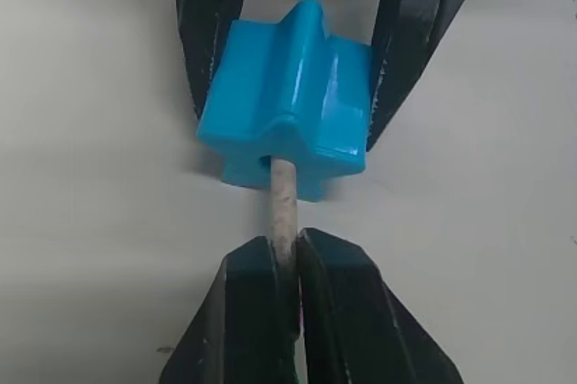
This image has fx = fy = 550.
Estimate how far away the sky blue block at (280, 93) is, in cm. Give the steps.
Actual size: about 3.2 cm
Opposite edges: (214, 79), (370, 112)
Size in the image = sqrt((370 - 214)^2 + (112 - 79)^2) = 159 px
Depth = focal length * actual size / size in the image = 550 * 3.2 / 159 = 11.1 cm
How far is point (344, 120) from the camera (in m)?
0.107
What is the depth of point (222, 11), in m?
0.109
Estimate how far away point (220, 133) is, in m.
0.108
